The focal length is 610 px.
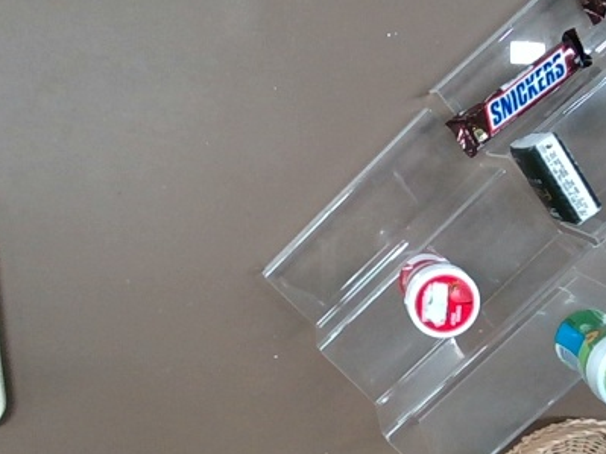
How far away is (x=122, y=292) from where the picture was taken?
61.3cm

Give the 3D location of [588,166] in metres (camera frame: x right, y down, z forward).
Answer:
(0.273, -0.058, 0.570)

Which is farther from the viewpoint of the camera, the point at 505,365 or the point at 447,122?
the point at 447,122

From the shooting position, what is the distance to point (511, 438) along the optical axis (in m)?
0.51

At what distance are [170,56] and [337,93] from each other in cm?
16.1

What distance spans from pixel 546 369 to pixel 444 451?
4.50 inches

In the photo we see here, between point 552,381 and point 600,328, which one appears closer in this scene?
point 600,328

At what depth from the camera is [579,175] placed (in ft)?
1.36

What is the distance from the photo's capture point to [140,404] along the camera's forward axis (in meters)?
0.62

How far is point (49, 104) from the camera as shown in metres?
0.60

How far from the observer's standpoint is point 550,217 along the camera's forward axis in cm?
57.4

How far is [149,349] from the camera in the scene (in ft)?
2.03

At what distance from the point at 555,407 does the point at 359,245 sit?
10.54 inches

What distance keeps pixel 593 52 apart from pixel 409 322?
0.30 m

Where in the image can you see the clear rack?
(474, 284)

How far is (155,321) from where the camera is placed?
0.61 m

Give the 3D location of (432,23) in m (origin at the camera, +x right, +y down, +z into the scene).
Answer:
(0.121, -0.189, 0.570)

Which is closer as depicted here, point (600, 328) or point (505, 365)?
point (600, 328)
